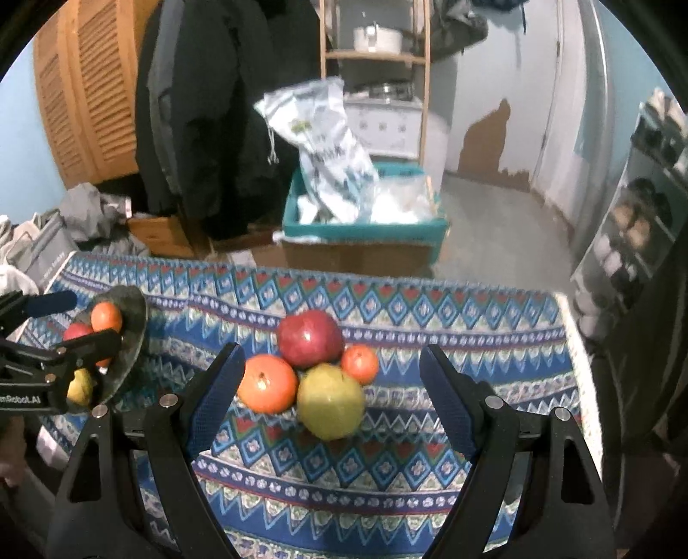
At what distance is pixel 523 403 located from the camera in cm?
24.2

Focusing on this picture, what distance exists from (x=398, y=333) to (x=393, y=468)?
170 millimetres

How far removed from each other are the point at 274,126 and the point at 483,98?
134.3 cm

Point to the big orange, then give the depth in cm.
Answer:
(267, 384), 24.3 cm

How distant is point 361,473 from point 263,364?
0.513ft

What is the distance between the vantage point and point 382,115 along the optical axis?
0.610m

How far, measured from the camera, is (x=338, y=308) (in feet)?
1.161

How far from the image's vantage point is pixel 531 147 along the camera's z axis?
46.48 inches

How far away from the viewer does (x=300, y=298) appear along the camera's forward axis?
1.198 ft

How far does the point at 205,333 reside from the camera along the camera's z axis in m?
0.319

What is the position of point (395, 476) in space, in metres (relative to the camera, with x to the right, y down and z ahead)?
(0.065, 0.207, 0.214)

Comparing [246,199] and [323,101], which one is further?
[246,199]

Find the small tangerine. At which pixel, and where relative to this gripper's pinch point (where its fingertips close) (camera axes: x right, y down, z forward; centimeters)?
(361, 363), offset (2.9, 5.4, 14.2)

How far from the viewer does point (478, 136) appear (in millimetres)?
1247

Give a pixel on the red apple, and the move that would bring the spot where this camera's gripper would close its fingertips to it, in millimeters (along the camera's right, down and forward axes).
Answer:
(311, 338), offset (-23, 25, 137)

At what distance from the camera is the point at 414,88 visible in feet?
2.151

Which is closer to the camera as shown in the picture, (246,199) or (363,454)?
(363,454)

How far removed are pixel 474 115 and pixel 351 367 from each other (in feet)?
5.183

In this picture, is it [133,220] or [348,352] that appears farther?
[133,220]

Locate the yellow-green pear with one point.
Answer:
(330, 401)

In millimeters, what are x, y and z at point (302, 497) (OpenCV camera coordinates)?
(-31, 221, 199)
